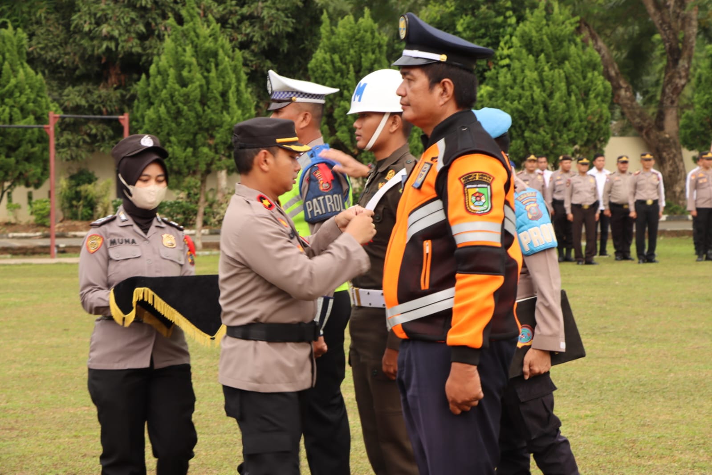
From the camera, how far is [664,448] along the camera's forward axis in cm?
548

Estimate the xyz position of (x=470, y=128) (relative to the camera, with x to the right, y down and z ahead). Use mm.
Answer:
(401, -378, 3223)

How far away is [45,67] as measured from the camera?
30438 mm

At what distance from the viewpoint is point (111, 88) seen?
30.2 metres

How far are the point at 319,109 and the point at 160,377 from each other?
175cm

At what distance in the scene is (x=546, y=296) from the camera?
4.15m

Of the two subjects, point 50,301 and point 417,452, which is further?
point 50,301

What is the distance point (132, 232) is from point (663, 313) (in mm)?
8167

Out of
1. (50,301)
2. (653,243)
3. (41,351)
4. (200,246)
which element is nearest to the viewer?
(41,351)

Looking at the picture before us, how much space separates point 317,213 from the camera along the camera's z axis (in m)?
4.64

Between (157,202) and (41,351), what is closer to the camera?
(157,202)

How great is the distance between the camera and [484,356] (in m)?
3.18

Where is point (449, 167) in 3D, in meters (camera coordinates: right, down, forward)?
(0.32, -0.24, 3.14)

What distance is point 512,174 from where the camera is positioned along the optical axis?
332 cm

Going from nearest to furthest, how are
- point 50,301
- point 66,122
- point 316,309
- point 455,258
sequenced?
point 455,258, point 316,309, point 50,301, point 66,122

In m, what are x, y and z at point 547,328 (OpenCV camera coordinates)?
(0.86, 0.41, 4.16)

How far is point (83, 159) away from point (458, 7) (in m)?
13.2

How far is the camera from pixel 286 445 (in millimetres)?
3625

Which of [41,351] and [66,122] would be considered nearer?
[41,351]

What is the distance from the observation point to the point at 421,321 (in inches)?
126

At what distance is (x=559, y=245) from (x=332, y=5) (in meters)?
14.9

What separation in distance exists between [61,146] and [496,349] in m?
28.4

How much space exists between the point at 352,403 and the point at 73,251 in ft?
58.1
